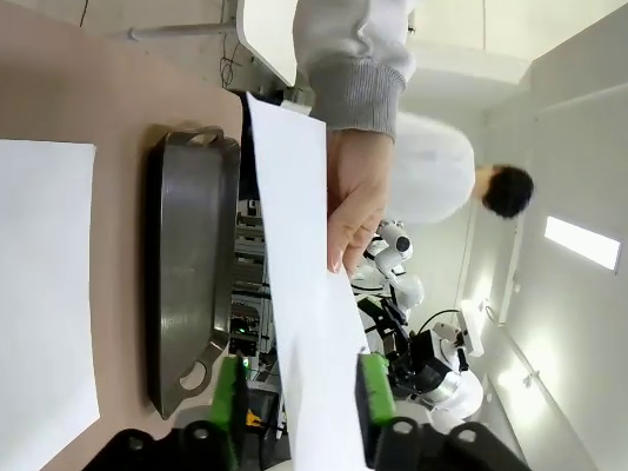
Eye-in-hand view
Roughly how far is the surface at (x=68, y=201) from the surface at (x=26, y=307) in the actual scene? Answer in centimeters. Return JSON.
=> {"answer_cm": 10}
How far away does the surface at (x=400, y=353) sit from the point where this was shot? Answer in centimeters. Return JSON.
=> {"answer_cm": 60}
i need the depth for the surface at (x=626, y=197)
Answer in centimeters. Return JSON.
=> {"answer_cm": 199}
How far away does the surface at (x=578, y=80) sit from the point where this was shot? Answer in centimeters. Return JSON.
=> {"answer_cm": 254}
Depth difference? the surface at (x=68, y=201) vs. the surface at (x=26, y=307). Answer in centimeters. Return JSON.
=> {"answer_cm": 5}
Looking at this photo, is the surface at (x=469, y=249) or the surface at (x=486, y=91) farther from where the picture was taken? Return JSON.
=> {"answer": "surface at (x=469, y=249)"}
